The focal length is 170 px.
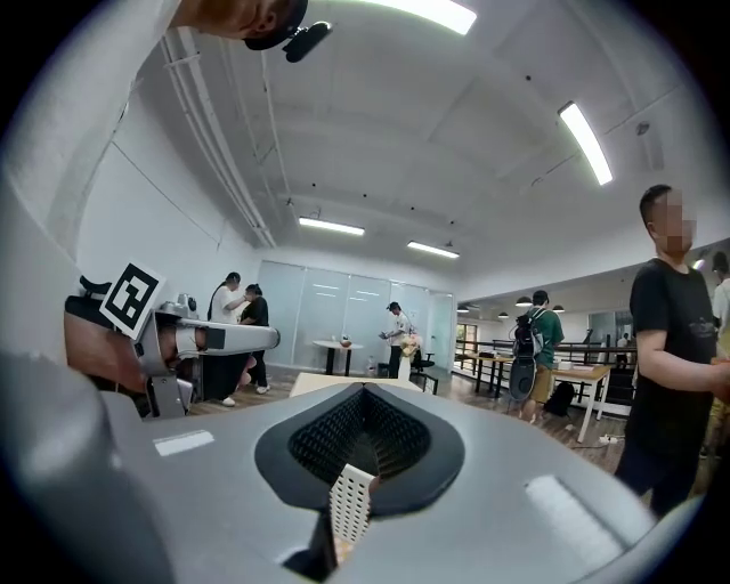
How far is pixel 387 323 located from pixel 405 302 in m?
0.70

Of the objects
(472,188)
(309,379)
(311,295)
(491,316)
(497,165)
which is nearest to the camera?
(309,379)

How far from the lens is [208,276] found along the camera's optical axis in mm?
2089

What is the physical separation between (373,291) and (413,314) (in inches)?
46.00

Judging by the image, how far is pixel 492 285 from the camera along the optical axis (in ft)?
11.42

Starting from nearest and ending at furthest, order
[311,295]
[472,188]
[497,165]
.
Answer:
1. [497,165]
2. [472,188]
3. [311,295]

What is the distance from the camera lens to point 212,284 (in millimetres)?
2206

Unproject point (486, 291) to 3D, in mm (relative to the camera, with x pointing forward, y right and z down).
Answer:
(3615, 2878, -36)

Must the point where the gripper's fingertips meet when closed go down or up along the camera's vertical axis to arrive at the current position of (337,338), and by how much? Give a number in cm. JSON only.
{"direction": "down", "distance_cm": 94.0}

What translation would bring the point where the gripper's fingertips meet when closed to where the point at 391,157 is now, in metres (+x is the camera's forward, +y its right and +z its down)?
(2.136, 0.407, -2.144)

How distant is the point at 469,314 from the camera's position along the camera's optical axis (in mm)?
5251

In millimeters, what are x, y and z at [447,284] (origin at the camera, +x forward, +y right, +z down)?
(4572, 2306, -236)

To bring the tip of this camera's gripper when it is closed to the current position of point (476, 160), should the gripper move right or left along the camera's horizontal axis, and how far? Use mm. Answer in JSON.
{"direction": "right", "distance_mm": 1689}

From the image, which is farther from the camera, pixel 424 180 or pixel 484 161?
pixel 424 180

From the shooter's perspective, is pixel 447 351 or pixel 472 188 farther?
pixel 447 351

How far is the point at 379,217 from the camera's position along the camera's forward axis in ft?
11.89

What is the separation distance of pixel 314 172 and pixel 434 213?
257.4 cm

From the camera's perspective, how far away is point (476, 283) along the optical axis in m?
3.96

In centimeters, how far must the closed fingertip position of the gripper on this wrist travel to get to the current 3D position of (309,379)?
106.0

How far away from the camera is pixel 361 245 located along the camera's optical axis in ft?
13.71

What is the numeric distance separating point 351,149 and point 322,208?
149.2 centimetres

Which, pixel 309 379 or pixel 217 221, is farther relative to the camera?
pixel 217 221

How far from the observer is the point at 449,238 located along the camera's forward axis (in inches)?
163.09

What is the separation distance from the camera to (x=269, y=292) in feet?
11.47

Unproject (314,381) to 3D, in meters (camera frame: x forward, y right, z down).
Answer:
(0.954, -0.314, 0.539)

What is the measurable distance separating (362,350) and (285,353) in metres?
1.66

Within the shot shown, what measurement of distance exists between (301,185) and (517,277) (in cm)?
470.4
